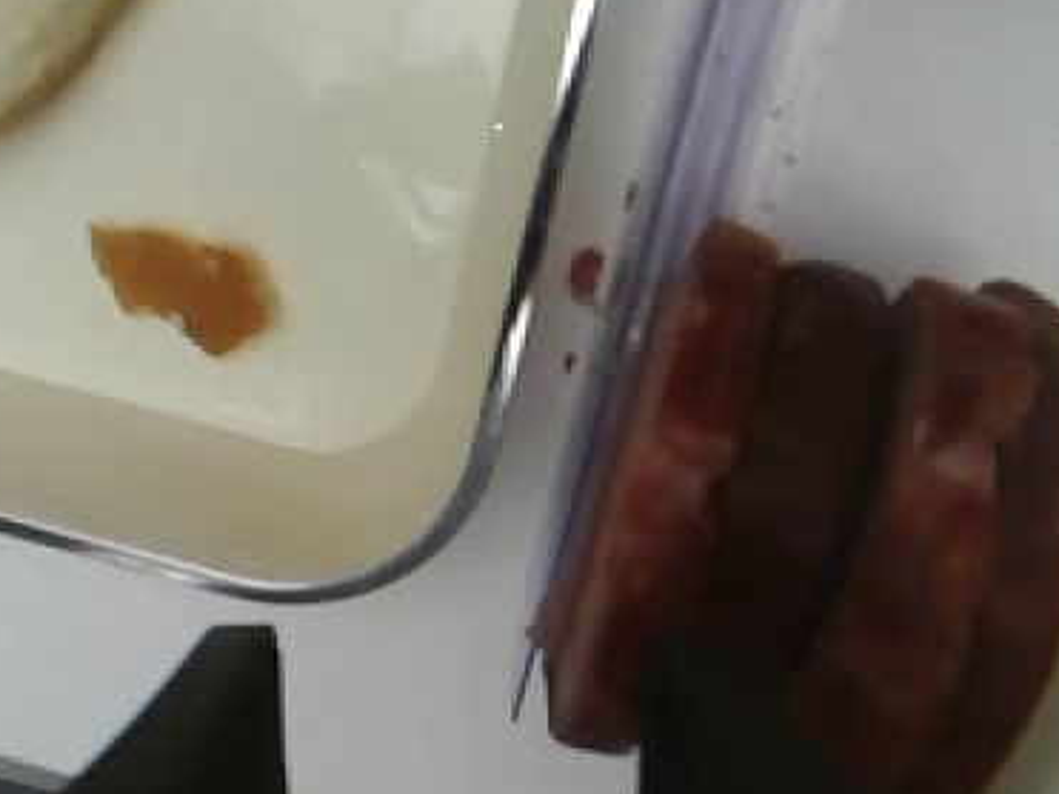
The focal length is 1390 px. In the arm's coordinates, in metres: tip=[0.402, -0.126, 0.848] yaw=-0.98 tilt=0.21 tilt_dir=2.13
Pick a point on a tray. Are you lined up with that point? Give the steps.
Tray: at (332, 75)
Going straight down, the gripper lands at: (578, 386)
Offset right in the picture ≈ -0.033 m
Offset up in the picture ≈ 0.042 m
Picture right, in the arm's axes = (cos(yaw), sin(yaw)) = (cos(-0.98), sin(-0.98)) = (0.557, -0.830)
Picture up, in the arm's axes = (-sin(yaw), cos(yaw)) = (0.830, 0.557)
Move = offset right × picture right + offset up × picture up = -0.033 × (0.557, -0.830) + 0.042 × (0.830, 0.557) = (0.016, 0.051) m
Goal = tip + move = (0.402, -0.126) + (0.016, 0.051) = (0.418, -0.075) m
Distance to move = √(0.016² + 0.051²) = 0.053 m
Lined up (within 0.02 m)? 0.053 ≥ 0.02, so no
